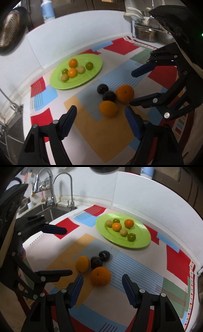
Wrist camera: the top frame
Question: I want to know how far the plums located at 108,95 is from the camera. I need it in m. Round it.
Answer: 0.16 meters.

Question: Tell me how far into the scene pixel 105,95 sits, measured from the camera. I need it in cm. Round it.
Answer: 16 centimeters.

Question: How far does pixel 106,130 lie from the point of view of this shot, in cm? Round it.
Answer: 13 centimeters.

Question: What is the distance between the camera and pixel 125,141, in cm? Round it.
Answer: 11 centimeters.

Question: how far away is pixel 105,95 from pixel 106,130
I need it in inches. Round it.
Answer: 3 inches.

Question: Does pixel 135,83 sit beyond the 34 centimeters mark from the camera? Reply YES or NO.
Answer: NO.

